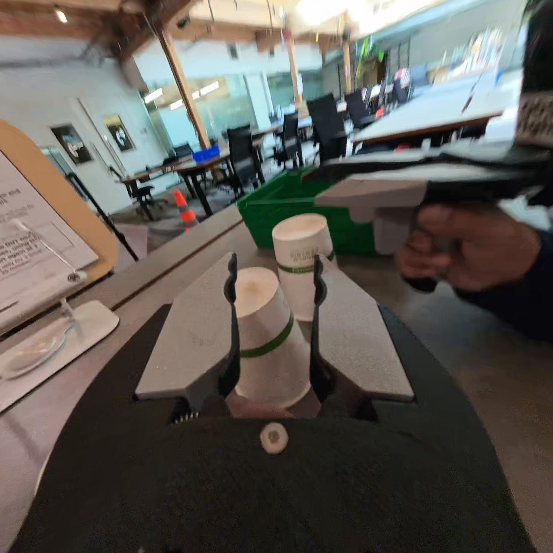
- What's the as-the-crow-flies distance from pixel (x=305, y=195) to pixel (x=206, y=222) (metres)?
- 0.333 metres
- Does pixel (x=341, y=393) appear closer to the camera than pixel (x=409, y=13) in this picture?
- yes
- Could you check if pixel (x=311, y=320) is closer to the camera than 0.17 metres?
- no
